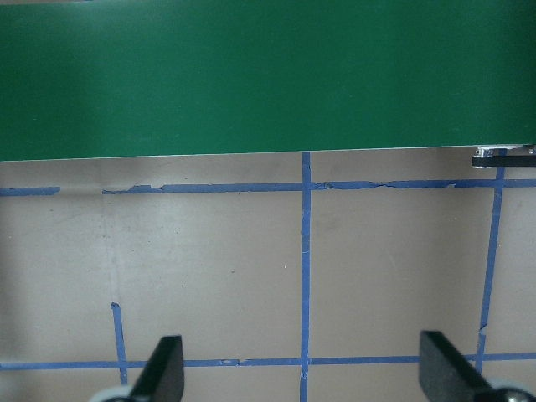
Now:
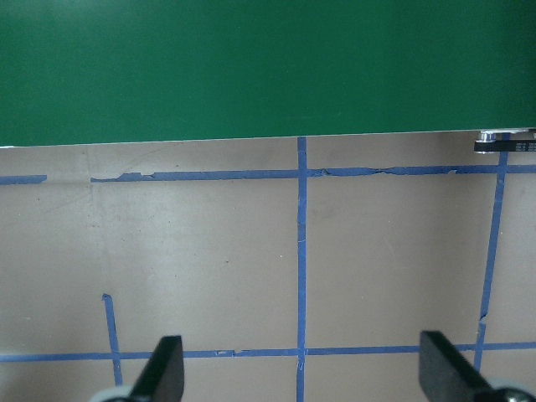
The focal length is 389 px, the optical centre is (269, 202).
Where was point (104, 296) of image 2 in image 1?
[112, 304]
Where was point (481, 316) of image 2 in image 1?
[481, 326]
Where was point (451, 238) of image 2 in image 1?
[451, 250]
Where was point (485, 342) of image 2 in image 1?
[485, 352]
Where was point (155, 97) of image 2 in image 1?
[167, 113]
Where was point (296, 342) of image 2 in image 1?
[299, 351]
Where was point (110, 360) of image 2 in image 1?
[117, 368]
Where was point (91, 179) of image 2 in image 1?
[103, 191]
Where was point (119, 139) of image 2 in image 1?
[132, 153]
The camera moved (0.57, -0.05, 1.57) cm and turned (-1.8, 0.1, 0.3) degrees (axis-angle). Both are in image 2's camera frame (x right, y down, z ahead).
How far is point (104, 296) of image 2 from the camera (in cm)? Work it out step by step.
Same point in image 1: (112, 304)
Lens distortion: small
Corrected for the turn = (112, 304) rotated by (1.8, -0.1, -0.3) degrees = (113, 292)
Parallax in x = 113 - 104 = 9 px, too small to triangulate
Estimated depth ~ 49.3 cm
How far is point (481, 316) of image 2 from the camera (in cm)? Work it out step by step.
Same point in image 1: (481, 326)
Lens distortion: small
Corrected for the turn = (481, 326) rotated by (1.8, -0.1, -0.3) degrees = (479, 311)
Parallax in y = 311 - 316 = -5 px, too small to triangulate
Estimated depth ~ 50.6 cm
